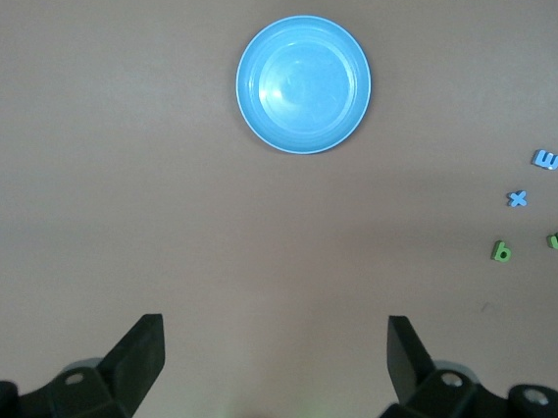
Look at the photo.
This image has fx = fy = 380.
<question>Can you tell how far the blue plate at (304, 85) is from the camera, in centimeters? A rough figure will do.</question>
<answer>From the viewpoint of this photo, the blue plate at (304, 85) is 58 cm away.</answer>
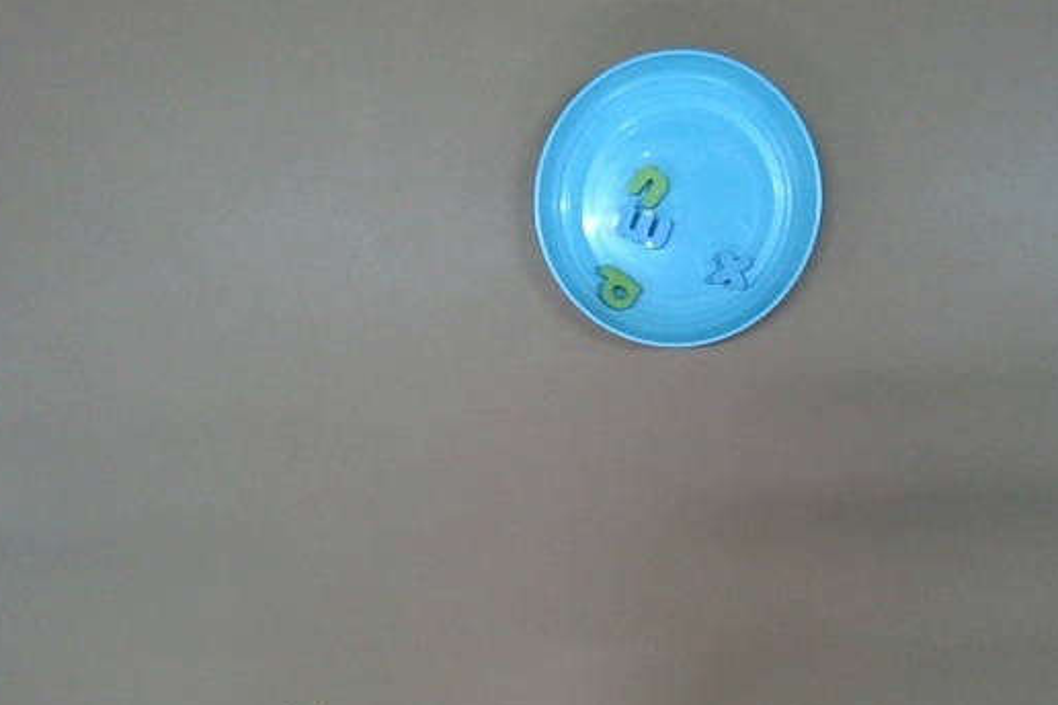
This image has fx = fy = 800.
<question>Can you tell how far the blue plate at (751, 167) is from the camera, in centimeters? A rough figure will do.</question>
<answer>From the viewpoint of this photo, the blue plate at (751, 167) is 56 cm away.</answer>
